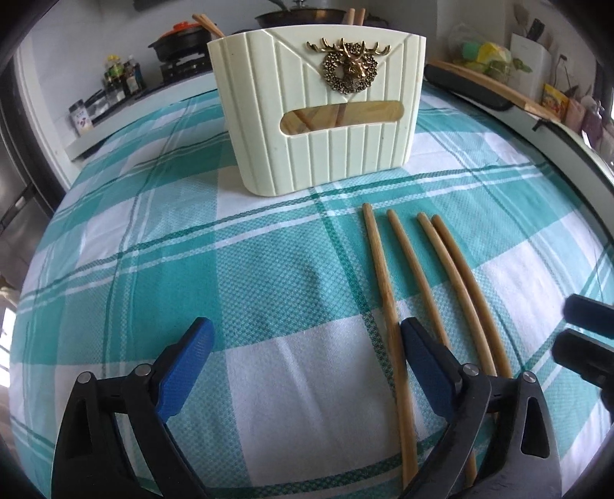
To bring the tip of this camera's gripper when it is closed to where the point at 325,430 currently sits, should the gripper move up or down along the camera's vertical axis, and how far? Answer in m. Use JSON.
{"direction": "down", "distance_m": 0.044}

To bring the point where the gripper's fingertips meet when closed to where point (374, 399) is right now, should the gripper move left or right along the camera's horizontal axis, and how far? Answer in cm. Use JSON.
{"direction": "right", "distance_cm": 3.2}

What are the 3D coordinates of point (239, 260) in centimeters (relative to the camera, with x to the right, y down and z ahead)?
(-4.1, 0.4, 14.5)

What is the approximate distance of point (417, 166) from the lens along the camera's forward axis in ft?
0.640

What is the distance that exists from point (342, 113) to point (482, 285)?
0.146 m

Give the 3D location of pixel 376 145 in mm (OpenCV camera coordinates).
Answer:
(56, -85, 167)

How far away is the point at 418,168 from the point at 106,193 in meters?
0.373

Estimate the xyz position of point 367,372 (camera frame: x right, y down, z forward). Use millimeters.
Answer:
(30, 56, 99)

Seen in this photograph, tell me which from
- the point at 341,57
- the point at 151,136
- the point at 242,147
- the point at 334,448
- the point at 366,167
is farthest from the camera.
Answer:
the point at 151,136

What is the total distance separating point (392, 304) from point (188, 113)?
18.57 inches

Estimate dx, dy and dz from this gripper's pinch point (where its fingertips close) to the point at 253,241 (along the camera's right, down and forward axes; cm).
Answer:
(-3.4, -4.3, 2.2)

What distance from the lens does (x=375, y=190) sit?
17.5cm

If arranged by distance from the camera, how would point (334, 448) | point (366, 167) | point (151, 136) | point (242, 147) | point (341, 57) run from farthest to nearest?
point (151, 136) → point (366, 167) → point (242, 147) → point (341, 57) → point (334, 448)

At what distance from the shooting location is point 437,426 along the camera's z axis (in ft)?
0.252

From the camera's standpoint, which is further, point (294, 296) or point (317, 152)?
point (317, 152)

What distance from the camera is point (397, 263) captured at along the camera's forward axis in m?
0.134

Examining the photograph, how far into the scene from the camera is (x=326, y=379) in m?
0.099

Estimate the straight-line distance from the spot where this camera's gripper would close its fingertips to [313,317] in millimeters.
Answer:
13

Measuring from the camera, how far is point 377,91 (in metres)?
0.130

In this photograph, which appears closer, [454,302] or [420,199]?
[454,302]

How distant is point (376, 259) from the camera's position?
0.134 meters

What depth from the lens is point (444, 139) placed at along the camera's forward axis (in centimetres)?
22.9

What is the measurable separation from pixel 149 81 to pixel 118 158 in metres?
0.814

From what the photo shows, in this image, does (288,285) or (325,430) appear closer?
(325,430)

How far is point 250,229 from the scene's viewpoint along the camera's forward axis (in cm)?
15.9

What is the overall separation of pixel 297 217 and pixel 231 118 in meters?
0.082

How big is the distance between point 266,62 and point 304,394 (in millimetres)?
172
